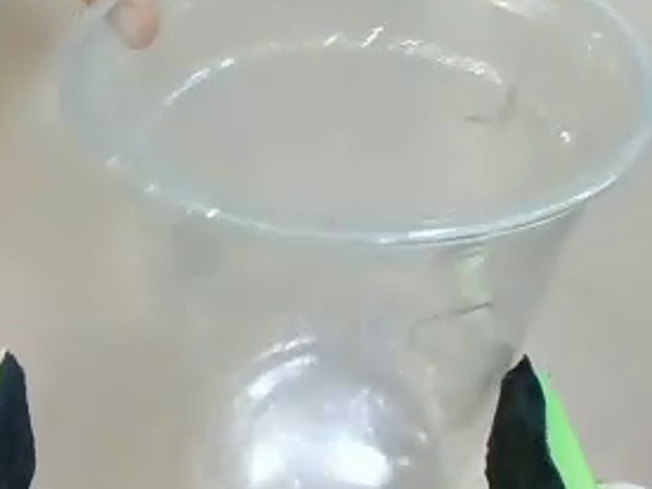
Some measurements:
### Give the depth of the spot at (598, 310) relative to the camera.
A. 40.4 centimetres
B. 23.3 centimetres
B

### In this picture, how far from the camera is the cup located at (367, 187)?
A. 24.6 centimetres
B. 42.6 centimetres
A

### Give me the direct distance from the cup located at (367, 187) to the spot at (157, 253).
A. 6.3 centimetres
B. 3.3 centimetres
A

### What distance separates the spot at (41, 102) from the camera?
A. 7.5 centimetres
B. 13.8 centimetres
C. 45.8 centimetres
D. 25.1 centimetres
D

### Which is farther from the spot the photo was taken from, the spot at (530, 426) or the spot at (369, 419)?
A. the spot at (530, 426)
B. the spot at (369, 419)
B

